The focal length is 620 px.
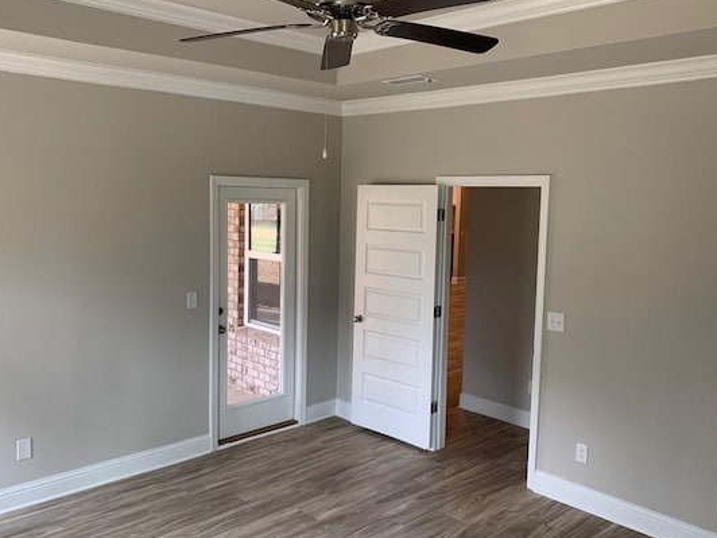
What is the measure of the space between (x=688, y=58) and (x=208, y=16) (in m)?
2.69

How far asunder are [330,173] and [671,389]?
3133mm

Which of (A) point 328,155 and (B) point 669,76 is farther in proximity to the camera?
(A) point 328,155

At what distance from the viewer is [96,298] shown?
159 inches

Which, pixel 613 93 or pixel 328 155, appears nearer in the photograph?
pixel 613 93

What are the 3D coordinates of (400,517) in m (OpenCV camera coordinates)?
(0.27, 1.55, 3.89)

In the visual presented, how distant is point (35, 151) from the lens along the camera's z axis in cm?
371

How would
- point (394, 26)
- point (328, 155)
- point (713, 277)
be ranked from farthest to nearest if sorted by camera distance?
point (328, 155) > point (713, 277) > point (394, 26)

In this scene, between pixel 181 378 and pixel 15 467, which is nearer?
pixel 15 467

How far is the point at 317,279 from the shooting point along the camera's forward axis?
211 inches

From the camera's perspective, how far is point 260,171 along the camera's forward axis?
482 cm

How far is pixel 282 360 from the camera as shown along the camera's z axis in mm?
5262

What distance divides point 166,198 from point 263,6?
1.55m

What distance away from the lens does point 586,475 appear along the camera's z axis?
13.0ft

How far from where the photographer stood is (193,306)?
179 inches

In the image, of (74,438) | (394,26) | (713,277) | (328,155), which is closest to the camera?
(394,26)

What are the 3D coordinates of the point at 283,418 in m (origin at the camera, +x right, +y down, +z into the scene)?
(-0.64, 1.28, 5.33)

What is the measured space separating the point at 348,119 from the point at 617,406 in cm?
312

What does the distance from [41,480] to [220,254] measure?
73.6 inches

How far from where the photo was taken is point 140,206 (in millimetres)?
4182

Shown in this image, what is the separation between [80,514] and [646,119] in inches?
162

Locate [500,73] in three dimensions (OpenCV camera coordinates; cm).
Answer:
(88, -120, 376)

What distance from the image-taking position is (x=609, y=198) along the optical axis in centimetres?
371
